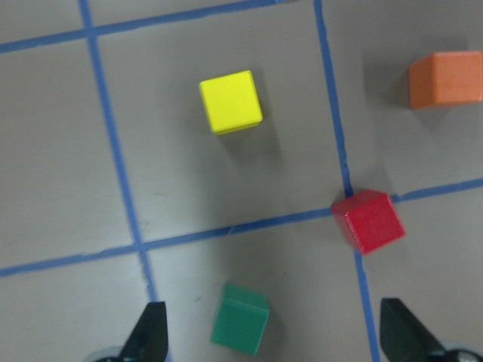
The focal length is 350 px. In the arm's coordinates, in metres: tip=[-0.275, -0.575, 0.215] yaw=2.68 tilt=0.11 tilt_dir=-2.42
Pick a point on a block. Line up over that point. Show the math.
Block: at (230, 97)
Going straight down, the gripper lands at: (247, 232)
Gap right in the picture ≈ -0.016 m
Gap up in the picture ≈ 0.138 m
Picture right, in the arm's axes = (cos(yaw), sin(yaw)) = (cos(2.68), sin(2.68)) = (-0.895, 0.445)
Picture up, in the arm's axes = (-sin(yaw), cos(yaw)) = (-0.445, -0.895)
Move = gap right × picture right + gap up × picture up = -0.016 × (-0.895, 0.445) + 0.138 × (-0.445, -0.895) = (-0.047, -0.131) m
Goal = tip + move = (-0.275, -0.575) + (-0.047, -0.131) = (-0.322, -0.706) m
Length of the move = √((-0.047)² + (-0.131)²) = 0.139 m
Lined up already (within 0.02 m)? 0.139 ≥ 0.02, so no
